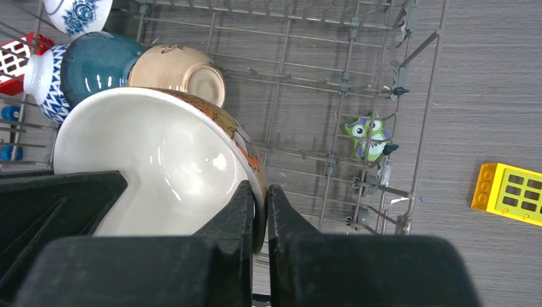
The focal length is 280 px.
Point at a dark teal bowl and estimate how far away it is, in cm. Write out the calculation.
Position in the image: (102, 54)
Endpoints: (61, 78), (141, 45)
Apparent span = sqrt((141 - 61)^2 + (78 - 45)^2) = 87 px
True span ≈ 9.3 cm
Distance from the camera = focal length * true span / apparent span = 280 * 9.3 / 87 = 29.9 cm
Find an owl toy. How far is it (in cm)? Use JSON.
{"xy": [356, 129], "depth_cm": 38.3}
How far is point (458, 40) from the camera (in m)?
0.39
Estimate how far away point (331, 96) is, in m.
0.41
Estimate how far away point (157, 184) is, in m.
0.18
